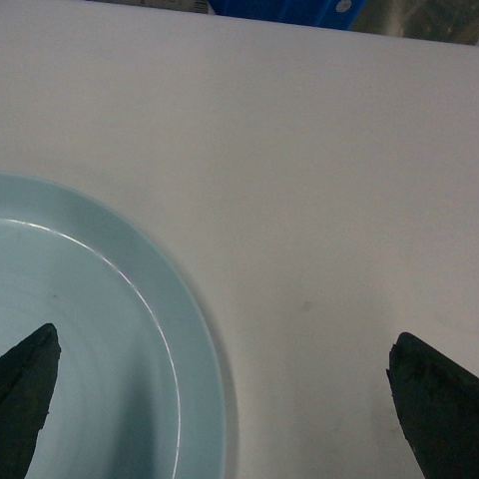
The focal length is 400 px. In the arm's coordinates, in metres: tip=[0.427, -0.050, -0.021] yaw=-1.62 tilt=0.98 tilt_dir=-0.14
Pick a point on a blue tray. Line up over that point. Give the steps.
Blue tray: at (12, 329)
Where the gripper would land: (191, 371)
Offset right in the image ≈ -0.067 m
Offset up in the image ≈ 0.013 m
Image right, in the arm's axes = (cos(yaw), sin(yaw)) = (cos(-1.62), sin(-1.62)) = (-0.049, -0.999)
Image up, in the arm's axes = (-sin(yaw), cos(yaw)) = (0.999, -0.049)
Move = offset right * image right + offset up * image up = -0.067 * (-0.049, -0.999) + 0.013 * (0.999, -0.049) = (0.016, 0.066) m
New position = tip + move = (0.427, -0.050) + (0.016, 0.066) = (0.443, 0.016) m
Length of the move = sqrt(0.016^2 + 0.066^2) = 0.068 m
Lined up before moving (within 0.02 m)? 0.068 >= 0.02, so no
